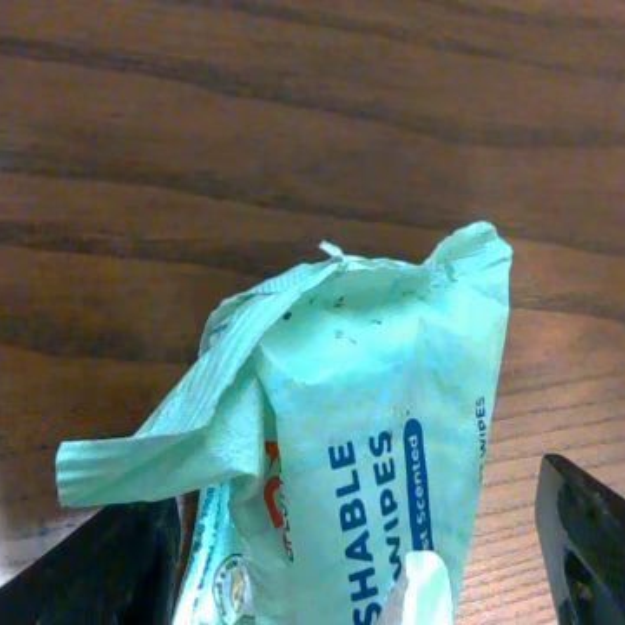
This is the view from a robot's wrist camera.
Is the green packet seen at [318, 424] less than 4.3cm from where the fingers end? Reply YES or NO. YES
